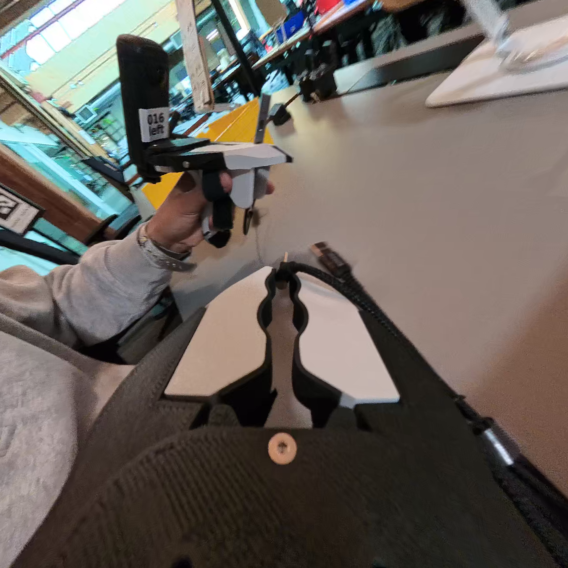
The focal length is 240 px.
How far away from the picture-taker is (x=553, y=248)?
0.17 meters

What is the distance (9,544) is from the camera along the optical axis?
0.14 m

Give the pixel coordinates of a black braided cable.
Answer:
[353,292]

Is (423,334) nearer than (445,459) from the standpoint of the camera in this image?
No

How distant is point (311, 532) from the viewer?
0.04 meters

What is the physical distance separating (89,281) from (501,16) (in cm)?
64.0

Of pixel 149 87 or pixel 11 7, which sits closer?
pixel 149 87

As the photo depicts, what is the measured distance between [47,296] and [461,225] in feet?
1.61

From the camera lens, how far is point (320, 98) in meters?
0.63

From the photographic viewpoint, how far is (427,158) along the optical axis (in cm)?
28.9

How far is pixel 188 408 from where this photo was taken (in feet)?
0.20

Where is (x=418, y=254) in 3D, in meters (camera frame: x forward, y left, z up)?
(0.217, -0.123, 0.027)

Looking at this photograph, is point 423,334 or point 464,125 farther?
point 464,125

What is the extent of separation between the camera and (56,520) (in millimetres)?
43

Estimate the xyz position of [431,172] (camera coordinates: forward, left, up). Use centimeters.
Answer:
(27.1, -16.8, 12.6)

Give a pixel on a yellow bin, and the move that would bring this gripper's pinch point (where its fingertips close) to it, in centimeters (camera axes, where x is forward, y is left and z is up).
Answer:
(236,129), offset (36.0, 10.0, 32.2)

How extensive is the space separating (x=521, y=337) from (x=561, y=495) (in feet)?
0.25

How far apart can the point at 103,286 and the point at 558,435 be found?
1.370 ft

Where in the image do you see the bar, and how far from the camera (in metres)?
[262, 118], 0.209 metres

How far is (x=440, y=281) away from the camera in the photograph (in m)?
0.19
